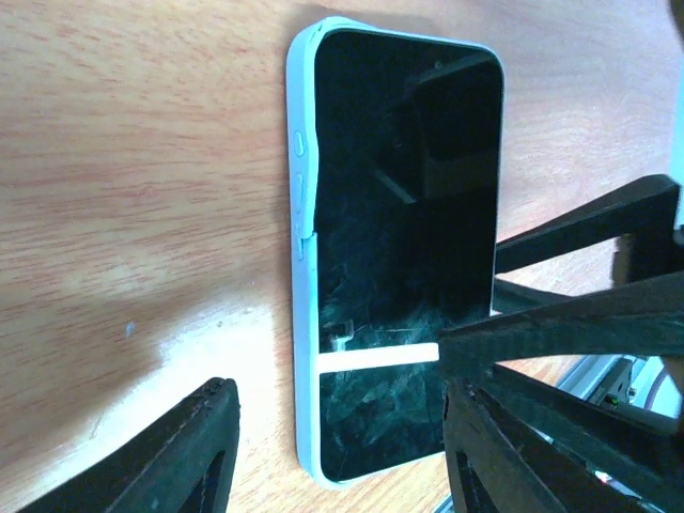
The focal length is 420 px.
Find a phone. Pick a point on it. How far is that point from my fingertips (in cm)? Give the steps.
Where the fingertips would meet: pixel (341, 401), depth ≈ 9.5 cm
Phone: pixel (395, 111), depth ≈ 13.3 cm
Ahead = object depth − fingertip depth = 13.3 − 9.5 = 3.8 cm
Right of the fingertips ≈ 1.8 cm
Down from the fingertips ≈ -7.9 cm
Total distance = √(ahead² + right² + down²) = √(3.8² + 1.8² + (-7.9)²) = 8.9 cm
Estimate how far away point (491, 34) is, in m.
0.196
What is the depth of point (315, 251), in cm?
12.4
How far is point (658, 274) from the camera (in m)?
0.145
